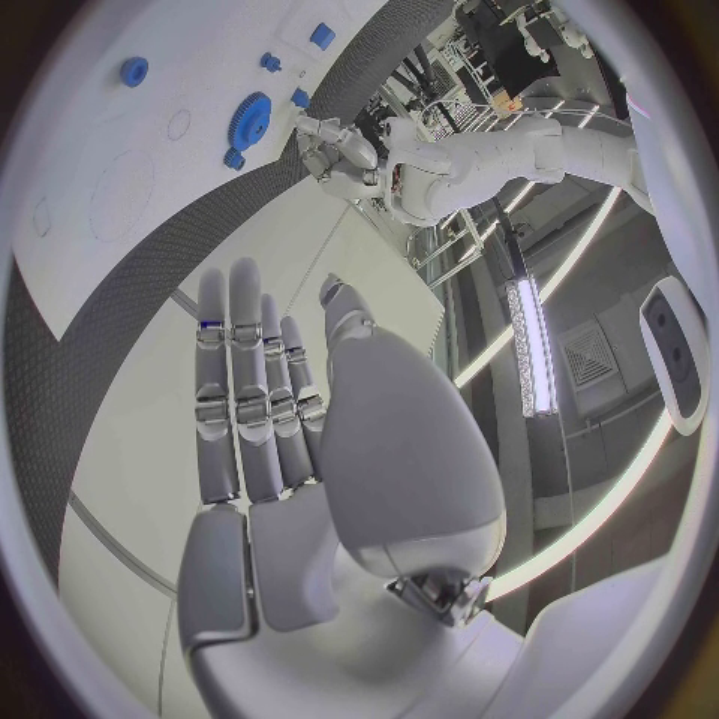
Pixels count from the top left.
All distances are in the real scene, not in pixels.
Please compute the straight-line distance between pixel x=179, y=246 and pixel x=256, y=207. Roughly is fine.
23 cm
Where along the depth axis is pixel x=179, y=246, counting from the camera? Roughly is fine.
20 cm
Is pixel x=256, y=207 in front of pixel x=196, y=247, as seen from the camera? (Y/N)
N
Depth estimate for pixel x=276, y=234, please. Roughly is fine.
107 cm
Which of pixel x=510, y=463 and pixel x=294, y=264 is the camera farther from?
pixel x=510, y=463
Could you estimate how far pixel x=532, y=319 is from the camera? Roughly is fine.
51 cm
